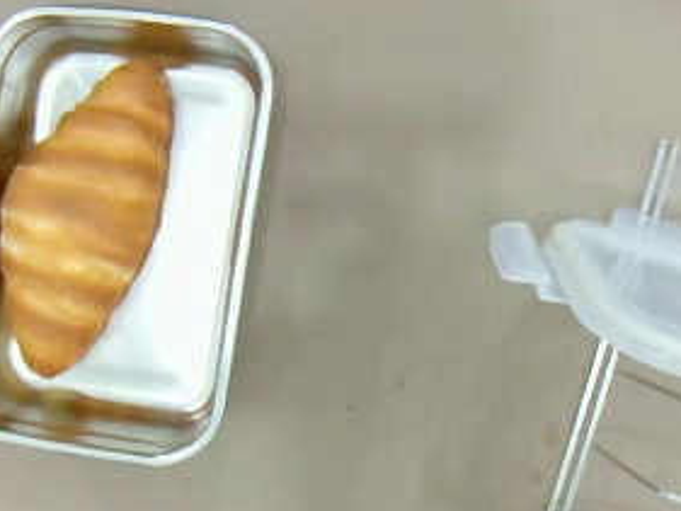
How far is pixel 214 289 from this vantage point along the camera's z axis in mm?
416

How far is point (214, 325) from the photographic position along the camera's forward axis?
415 millimetres

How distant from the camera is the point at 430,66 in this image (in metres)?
0.419

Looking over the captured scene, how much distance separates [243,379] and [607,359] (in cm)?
17.7

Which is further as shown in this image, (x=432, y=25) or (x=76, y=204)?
(x=432, y=25)

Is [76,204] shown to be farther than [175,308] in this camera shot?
No

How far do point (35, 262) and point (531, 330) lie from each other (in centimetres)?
23.1

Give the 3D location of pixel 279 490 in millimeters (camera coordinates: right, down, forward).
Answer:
(-30, 112, 415)

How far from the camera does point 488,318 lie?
416 millimetres

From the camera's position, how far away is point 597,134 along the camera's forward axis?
0.418m

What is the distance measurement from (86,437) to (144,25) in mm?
193

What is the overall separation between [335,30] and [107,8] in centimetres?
11.4

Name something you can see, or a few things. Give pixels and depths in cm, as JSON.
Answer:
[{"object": "croissant", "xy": [83, 211], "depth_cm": 35.5}]

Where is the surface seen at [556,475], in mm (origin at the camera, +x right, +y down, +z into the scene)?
(106, 107, 414)

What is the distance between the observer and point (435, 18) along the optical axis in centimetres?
42.0

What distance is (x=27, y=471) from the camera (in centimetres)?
41.7

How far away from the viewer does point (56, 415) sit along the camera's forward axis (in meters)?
0.413
